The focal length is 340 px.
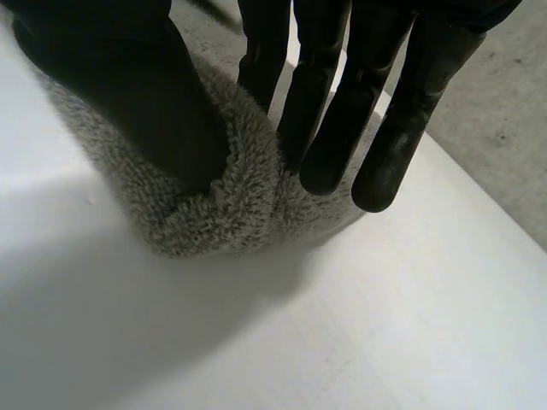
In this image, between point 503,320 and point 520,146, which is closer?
point 503,320

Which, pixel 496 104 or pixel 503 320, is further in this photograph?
pixel 496 104

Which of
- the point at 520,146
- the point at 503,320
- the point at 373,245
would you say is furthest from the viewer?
the point at 520,146

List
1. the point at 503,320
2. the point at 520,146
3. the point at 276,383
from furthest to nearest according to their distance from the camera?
the point at 520,146 > the point at 503,320 > the point at 276,383

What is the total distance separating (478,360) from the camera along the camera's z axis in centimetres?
20.6

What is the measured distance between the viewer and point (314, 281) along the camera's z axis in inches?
6.51

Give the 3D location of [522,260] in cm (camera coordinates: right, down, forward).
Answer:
(31.5, 7.4, 41.7)

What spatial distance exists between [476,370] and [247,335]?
0.514 ft

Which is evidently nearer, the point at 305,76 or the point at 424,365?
the point at 305,76

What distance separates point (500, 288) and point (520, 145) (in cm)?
35.2

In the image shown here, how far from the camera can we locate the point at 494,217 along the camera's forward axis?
489mm

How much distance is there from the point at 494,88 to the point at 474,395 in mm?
536

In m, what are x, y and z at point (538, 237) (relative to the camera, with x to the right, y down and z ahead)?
(0.440, 0.057, 0.549)

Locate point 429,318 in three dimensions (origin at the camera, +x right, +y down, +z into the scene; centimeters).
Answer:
(9.7, 7.1, 20.4)

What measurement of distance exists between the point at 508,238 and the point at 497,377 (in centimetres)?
30.8

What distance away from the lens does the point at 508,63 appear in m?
0.533

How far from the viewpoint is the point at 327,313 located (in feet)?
0.522

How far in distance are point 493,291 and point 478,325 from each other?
0.076 meters

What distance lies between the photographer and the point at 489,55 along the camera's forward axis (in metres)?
0.546

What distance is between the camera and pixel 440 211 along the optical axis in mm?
349

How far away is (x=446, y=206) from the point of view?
1.233 ft

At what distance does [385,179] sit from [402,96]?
0.030 metres

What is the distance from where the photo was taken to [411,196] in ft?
1.078
